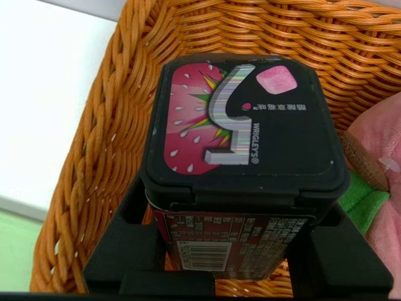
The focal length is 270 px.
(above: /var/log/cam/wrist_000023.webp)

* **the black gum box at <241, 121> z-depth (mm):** 78
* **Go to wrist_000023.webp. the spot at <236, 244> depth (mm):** 92
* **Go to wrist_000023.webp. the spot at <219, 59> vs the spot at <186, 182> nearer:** spot at <186, 182>
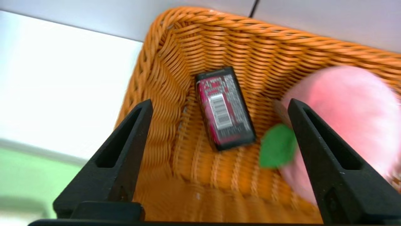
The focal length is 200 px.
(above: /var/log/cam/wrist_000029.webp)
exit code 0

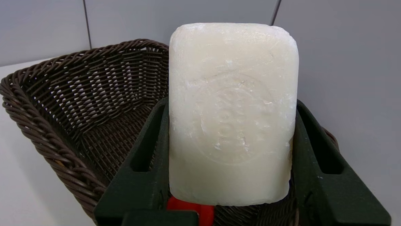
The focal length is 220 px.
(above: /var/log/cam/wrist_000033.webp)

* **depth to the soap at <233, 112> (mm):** 105
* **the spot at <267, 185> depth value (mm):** 108
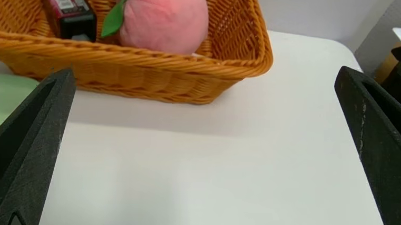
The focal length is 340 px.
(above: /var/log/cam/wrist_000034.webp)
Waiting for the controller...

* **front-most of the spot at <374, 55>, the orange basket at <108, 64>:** orange basket at <108, 64>
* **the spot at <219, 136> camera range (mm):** 377
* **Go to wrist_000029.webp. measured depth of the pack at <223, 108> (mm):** 204
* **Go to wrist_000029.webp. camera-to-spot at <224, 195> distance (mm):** 216
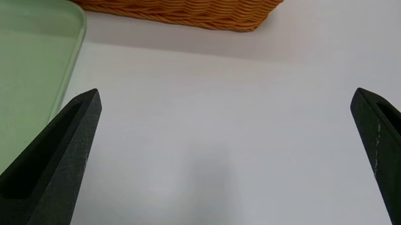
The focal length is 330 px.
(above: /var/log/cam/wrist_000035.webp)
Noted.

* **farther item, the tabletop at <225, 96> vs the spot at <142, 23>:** spot at <142, 23>
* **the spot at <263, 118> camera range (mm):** 299
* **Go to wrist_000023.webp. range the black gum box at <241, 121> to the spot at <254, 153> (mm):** 11
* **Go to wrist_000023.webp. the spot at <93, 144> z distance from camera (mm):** 128
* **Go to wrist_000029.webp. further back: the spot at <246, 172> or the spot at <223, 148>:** spot at <246, 172>
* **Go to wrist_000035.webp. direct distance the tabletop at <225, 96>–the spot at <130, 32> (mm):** 123
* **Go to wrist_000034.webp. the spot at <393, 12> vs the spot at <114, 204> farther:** spot at <393, 12>
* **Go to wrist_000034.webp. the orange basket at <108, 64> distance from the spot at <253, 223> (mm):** 195
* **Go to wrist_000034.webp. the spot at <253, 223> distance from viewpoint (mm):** 316
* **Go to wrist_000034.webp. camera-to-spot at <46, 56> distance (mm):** 285
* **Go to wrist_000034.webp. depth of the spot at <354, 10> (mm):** 520
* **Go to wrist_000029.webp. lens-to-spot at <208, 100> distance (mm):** 206
